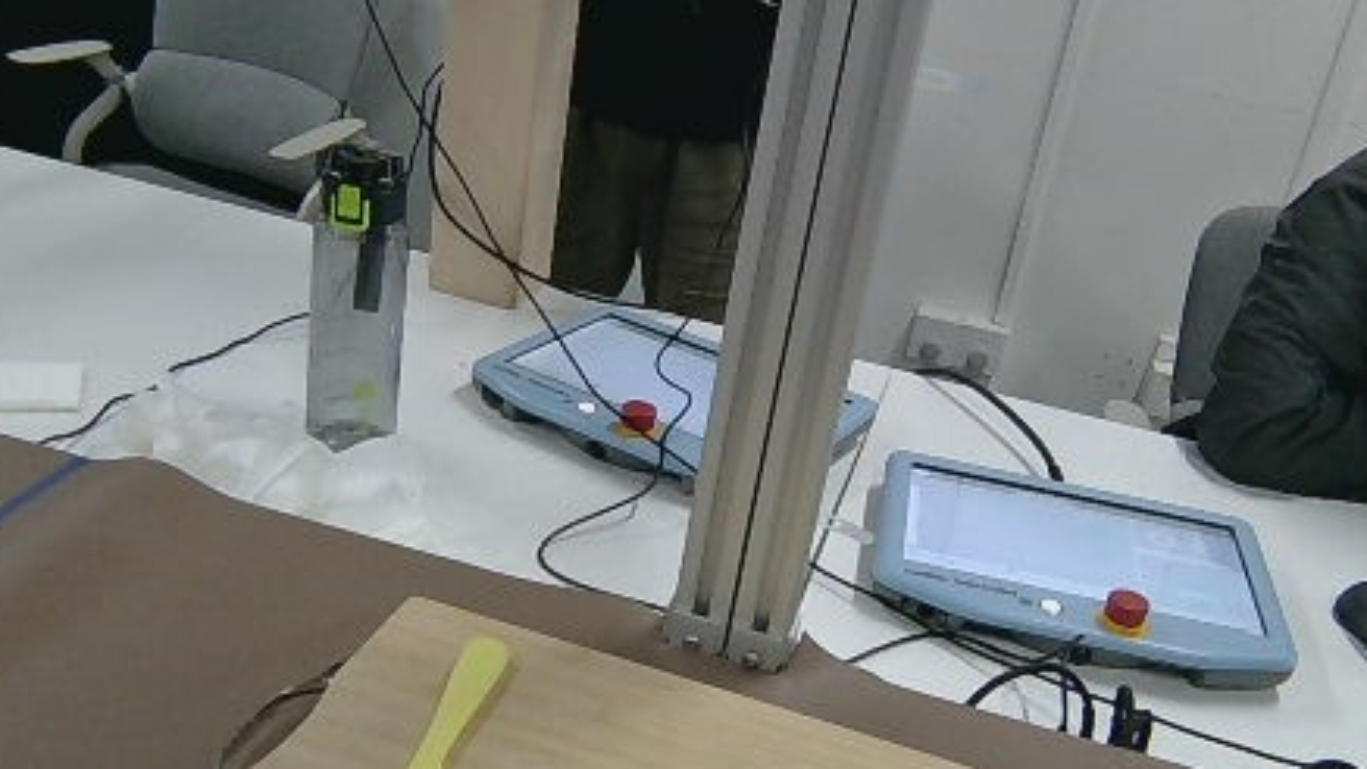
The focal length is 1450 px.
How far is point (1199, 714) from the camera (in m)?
0.972
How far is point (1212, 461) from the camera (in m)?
1.328
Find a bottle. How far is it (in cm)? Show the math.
Pixel: (361, 226)
Endpoints: (310, 295), (404, 299)
Size in the image = sqrt((404 - 310)^2 + (299 - 295)^2) = 94 px
True size ≈ 6.8 cm
Depth = focal length * true size / size in the image = 1450 * 6.8 / 94 = 104.9 cm
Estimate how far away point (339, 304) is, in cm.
104.9
